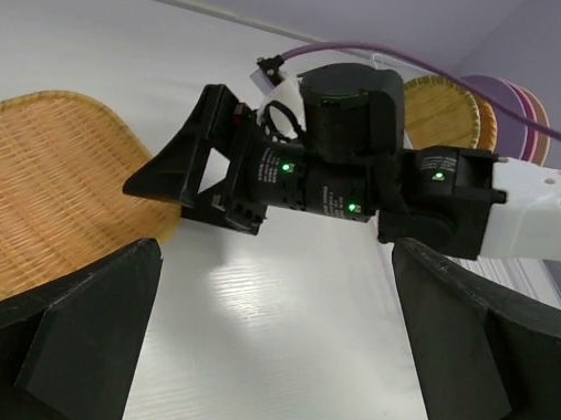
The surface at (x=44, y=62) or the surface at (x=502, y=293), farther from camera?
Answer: The surface at (x=44, y=62)
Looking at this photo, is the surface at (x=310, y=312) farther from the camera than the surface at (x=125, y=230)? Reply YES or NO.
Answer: YES
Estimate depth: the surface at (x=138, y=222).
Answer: 40.7 cm
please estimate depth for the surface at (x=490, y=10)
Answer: 85.9 cm
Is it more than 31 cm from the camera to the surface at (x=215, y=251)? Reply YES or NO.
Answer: YES
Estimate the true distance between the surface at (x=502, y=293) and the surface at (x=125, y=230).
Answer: 35.7 cm
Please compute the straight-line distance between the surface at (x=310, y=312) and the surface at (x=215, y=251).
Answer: 12.2 cm
